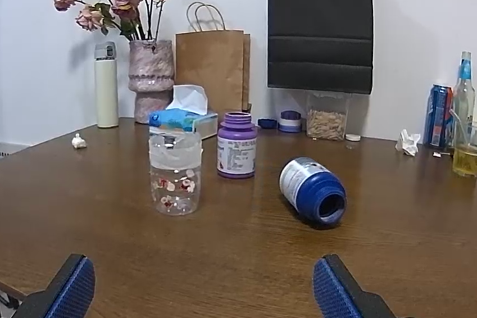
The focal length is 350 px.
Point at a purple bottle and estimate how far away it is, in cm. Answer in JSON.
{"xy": [235, 152], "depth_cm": 53.0}
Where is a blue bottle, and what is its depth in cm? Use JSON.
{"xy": [314, 193], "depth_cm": 37.6}
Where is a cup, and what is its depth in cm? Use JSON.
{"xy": [175, 174], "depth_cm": 39.8}
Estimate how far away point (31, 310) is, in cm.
7.7
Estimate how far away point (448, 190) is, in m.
0.49
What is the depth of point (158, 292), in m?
0.28
